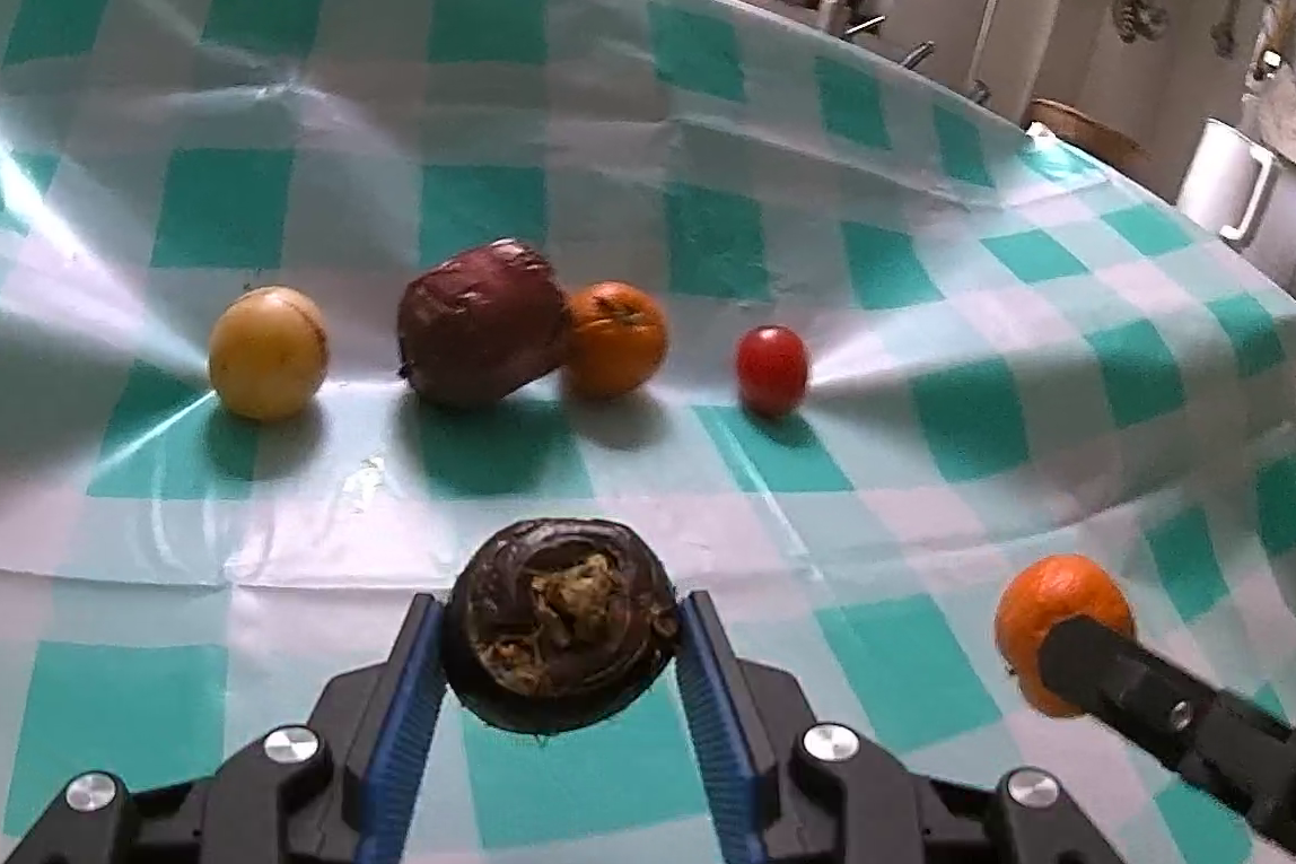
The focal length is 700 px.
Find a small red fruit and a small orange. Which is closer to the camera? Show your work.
Small red fruit: pixel (772, 367), depth ≈ 28.5 cm
Small orange: pixel (616, 337), depth ≈ 25.8 cm
Compare the depths: 25.8 < 28.5
Answer: small orange
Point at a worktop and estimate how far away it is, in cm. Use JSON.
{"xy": [2, 716], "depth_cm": 12.0}
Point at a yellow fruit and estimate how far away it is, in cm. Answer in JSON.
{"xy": [268, 352], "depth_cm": 21.0}
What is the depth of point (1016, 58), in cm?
88.0
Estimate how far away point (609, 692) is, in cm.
10.7
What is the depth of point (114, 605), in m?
0.156
